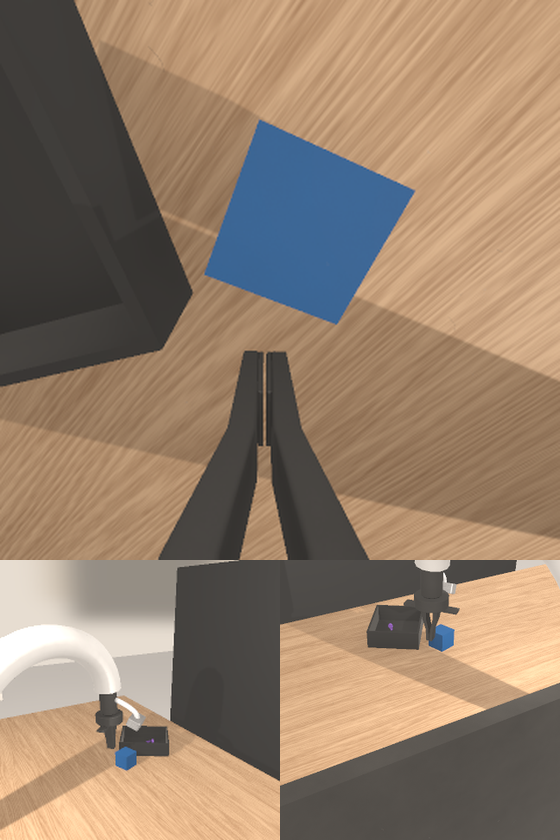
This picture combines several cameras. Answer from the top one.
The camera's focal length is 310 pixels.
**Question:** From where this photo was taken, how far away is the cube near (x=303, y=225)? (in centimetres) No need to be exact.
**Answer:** about 8 cm

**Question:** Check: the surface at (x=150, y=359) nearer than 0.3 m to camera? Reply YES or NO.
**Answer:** YES

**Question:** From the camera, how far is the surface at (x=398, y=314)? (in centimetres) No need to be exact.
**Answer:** about 15 cm

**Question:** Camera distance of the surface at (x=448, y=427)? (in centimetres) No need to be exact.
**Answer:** about 17 cm

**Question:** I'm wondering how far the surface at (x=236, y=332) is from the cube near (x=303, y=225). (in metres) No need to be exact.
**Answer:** about 0.08 m

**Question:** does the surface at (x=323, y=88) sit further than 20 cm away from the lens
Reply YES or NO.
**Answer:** NO

